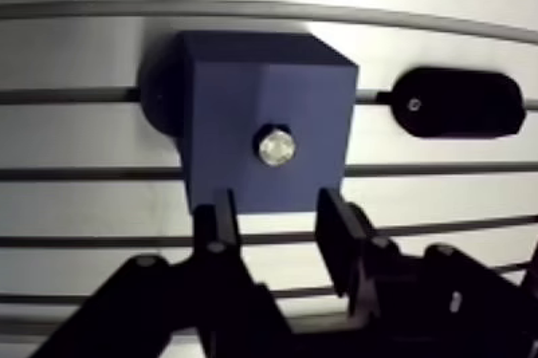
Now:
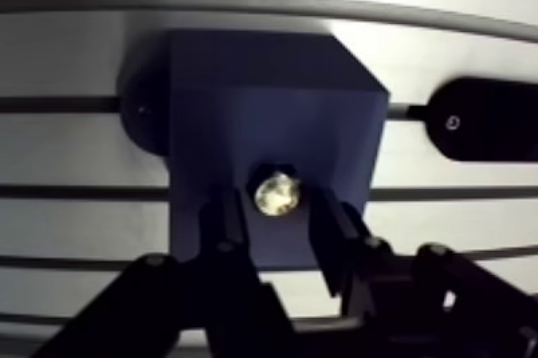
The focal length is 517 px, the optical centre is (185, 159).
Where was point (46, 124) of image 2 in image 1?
[73, 112]
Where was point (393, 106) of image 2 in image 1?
[363, 92]
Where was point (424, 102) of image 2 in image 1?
[389, 88]
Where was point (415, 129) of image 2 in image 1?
[382, 112]
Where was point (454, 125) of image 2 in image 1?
[415, 106]
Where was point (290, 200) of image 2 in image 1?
[287, 152]
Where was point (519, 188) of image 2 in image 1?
[479, 165]
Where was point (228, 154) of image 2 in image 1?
[238, 119]
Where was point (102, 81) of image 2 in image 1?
[122, 74]
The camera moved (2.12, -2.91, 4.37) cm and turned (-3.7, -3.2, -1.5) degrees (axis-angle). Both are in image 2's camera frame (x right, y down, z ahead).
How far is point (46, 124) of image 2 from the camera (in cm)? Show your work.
Same point in image 1: (73, 112)
Lens distortion: small
With the camera's turn undone = (73, 112) rotated by (3.7, 3.2, 1.5) degrees = (104, 76)
Shift in x = 104 - 46 = 58 px
Pixels from centre = 104 - 185 = -81 px
Depth = (focal length * move right - pixels from centre * move ahead) / shift = (517 * 2.12 - (-81) * 4.37) / 58 = (1096.04 - (-353.97)) / 58 = 1450.01 / 58 = 25.0 cm
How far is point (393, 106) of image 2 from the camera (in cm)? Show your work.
Same point in image 1: (363, 92)
Lens distortion: too large to triangulate
Depth: about 24.9 cm
